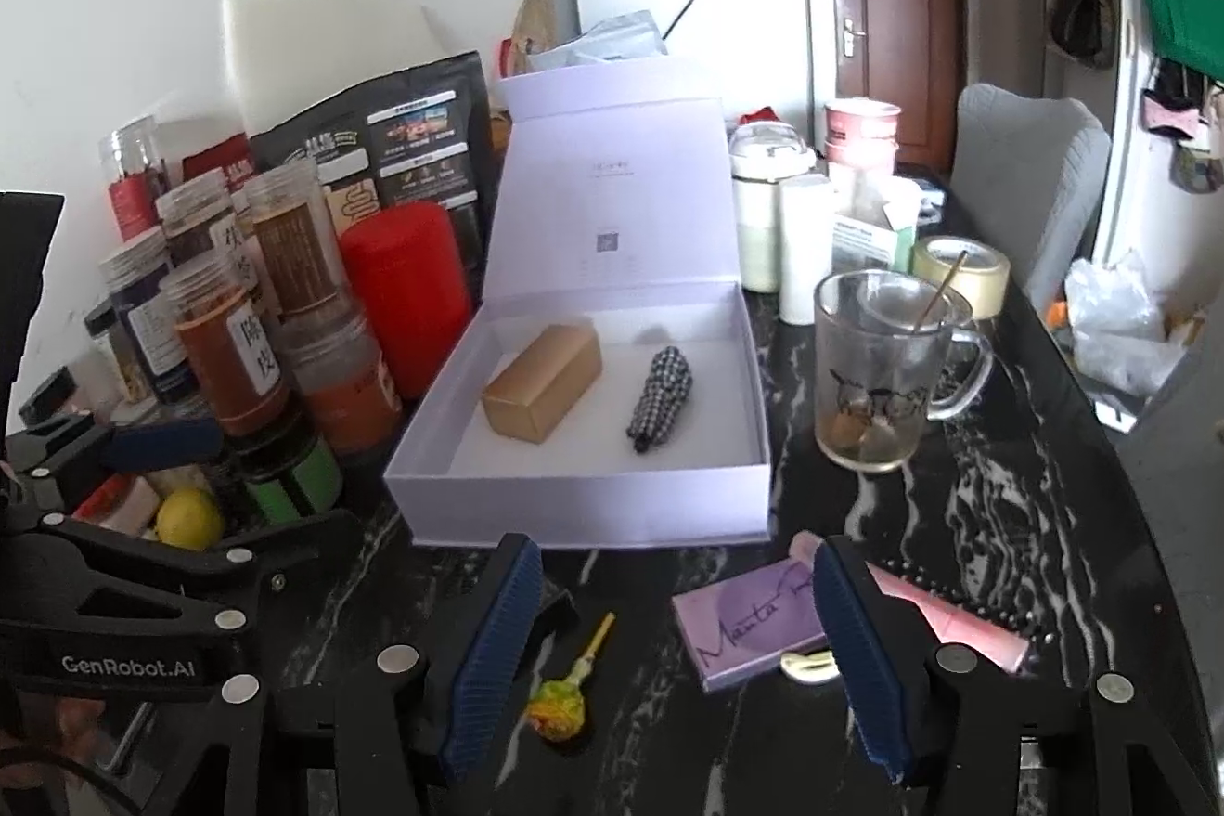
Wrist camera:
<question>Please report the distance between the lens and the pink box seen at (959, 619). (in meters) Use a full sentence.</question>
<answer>Measured from the camera, the pink box seen at (959, 619) is 0.223m away.</answer>
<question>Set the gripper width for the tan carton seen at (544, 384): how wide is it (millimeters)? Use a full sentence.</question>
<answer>To fit around the tan carton seen at (544, 384), the fingers should spread 57mm.</answer>
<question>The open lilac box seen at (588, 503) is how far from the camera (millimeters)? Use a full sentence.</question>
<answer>The range from the camera to the open lilac box seen at (588, 503) is 303mm.</answer>
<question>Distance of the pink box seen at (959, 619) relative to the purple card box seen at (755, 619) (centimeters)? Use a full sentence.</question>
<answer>A straight line from the purple card box seen at (755, 619) to the pink box seen at (959, 619) would be 9.8cm long.</answer>
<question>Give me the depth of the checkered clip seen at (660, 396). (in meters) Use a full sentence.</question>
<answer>The checkered clip seen at (660, 396) appears at a camera distance of 0.391m.</answer>
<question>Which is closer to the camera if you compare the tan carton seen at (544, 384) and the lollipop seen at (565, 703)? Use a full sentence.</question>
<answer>Between the tan carton seen at (544, 384) and the lollipop seen at (565, 703), the lens is nearest to the lollipop.</answer>
